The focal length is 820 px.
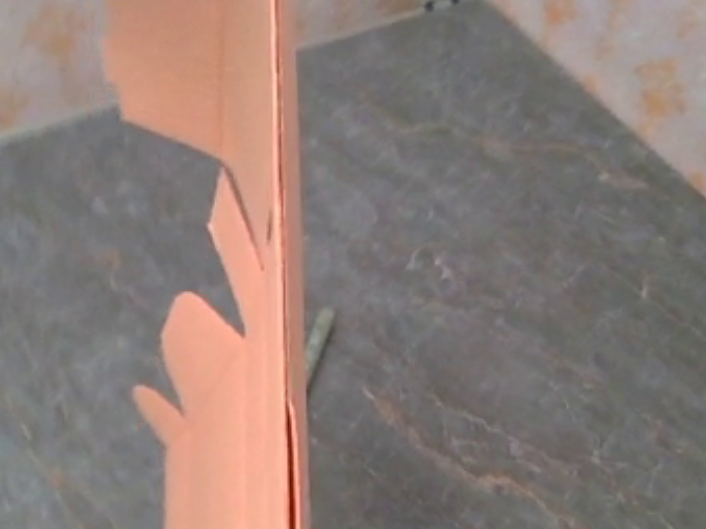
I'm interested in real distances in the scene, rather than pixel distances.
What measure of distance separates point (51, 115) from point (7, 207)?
18.2 cm

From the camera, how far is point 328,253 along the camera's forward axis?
0.605 metres

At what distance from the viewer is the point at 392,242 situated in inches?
24.09

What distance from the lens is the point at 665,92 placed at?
0.672 m

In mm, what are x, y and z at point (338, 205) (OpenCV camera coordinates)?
(-12, -45, 639)

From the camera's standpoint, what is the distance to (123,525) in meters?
0.457

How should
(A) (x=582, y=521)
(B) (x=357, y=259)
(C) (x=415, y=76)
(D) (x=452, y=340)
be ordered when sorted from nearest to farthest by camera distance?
(A) (x=582, y=521) < (D) (x=452, y=340) < (B) (x=357, y=259) < (C) (x=415, y=76)

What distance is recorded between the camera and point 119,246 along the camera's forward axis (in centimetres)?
60.7

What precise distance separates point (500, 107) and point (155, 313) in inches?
13.74

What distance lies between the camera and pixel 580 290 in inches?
23.01

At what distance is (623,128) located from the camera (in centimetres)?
70.4

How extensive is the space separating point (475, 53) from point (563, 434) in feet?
1.312

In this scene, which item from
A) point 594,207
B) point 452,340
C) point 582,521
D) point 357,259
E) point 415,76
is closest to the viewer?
point 582,521

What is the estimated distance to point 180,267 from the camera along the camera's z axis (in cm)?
59.3

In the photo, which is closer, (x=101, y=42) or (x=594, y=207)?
(x=594, y=207)

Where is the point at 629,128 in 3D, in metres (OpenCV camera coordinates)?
(0.229, -0.112, 0.707)

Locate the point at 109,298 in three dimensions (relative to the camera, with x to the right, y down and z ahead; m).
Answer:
(-0.174, 0.025, 0.572)

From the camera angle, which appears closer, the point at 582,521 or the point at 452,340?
the point at 582,521

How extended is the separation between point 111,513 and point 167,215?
0.248 meters

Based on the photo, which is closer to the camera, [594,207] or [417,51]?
[594,207]

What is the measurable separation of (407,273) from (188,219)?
0.174 metres

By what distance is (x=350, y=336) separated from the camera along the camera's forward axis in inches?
21.80

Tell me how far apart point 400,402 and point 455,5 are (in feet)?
1.520
